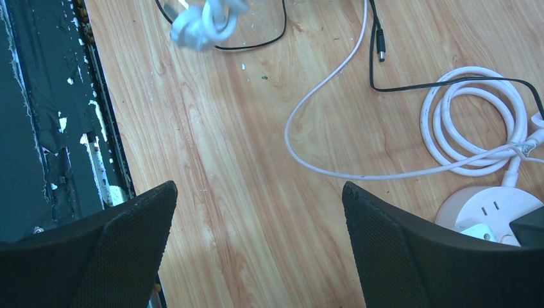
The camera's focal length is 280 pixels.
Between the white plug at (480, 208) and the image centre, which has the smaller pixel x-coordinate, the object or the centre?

the centre

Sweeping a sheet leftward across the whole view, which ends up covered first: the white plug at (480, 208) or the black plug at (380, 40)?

the white plug

